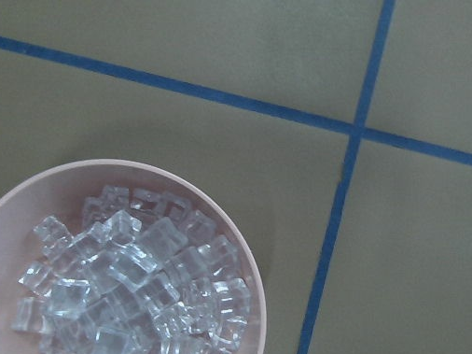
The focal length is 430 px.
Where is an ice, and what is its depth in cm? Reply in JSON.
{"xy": [30, 319], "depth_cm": 32.5}
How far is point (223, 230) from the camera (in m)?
0.312
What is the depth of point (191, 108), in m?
0.368
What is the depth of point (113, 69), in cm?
36.8
